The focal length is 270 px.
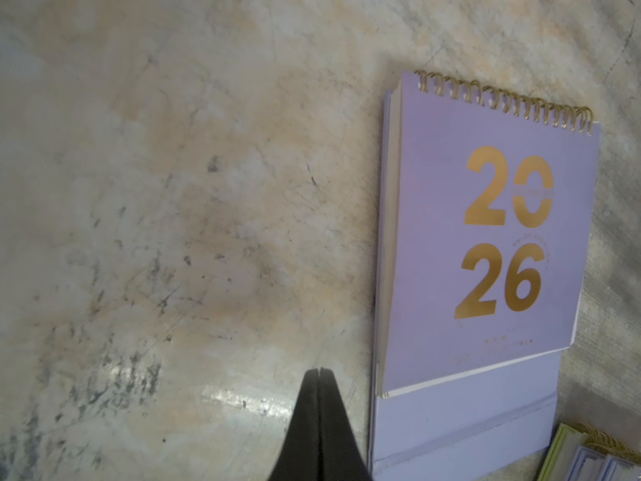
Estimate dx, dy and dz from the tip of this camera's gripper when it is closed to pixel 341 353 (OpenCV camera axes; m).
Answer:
(0.010, 0.003, 0.037)

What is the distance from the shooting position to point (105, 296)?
3.85 inches

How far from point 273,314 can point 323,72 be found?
100 millimetres

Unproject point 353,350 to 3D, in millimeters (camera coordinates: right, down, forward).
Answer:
(17, 51, 135)

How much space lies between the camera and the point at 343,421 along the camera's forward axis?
0.072 metres

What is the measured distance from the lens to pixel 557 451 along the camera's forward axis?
0.645 feet

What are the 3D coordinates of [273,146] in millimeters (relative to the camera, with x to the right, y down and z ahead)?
(-19, -37, 111)

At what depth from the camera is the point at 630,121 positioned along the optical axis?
194mm

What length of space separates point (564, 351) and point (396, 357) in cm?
16.3

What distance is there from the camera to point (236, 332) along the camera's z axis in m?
0.115

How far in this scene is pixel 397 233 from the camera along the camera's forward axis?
0.117m

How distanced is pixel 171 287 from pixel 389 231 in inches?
3.61

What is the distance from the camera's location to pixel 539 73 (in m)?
0.157

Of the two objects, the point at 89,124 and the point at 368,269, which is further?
the point at 368,269

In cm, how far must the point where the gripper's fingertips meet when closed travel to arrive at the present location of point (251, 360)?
3.8

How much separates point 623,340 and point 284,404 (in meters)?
0.285

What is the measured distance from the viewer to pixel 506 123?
13.4cm

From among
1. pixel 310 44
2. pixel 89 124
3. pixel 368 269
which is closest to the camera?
pixel 89 124

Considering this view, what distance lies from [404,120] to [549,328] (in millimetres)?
153

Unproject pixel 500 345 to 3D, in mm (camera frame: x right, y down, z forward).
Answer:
(101, 55, 152)

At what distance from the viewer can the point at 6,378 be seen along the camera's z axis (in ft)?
0.300

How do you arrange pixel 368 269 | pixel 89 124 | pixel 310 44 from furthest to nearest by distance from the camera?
pixel 368 269
pixel 310 44
pixel 89 124

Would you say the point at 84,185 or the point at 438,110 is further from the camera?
the point at 438,110

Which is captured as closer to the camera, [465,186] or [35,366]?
[35,366]

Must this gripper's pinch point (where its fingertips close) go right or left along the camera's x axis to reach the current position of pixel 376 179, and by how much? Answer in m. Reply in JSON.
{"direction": "right", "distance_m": 0.026}

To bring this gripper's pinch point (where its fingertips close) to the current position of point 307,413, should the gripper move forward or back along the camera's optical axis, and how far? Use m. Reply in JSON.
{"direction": "back", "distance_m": 0.022}
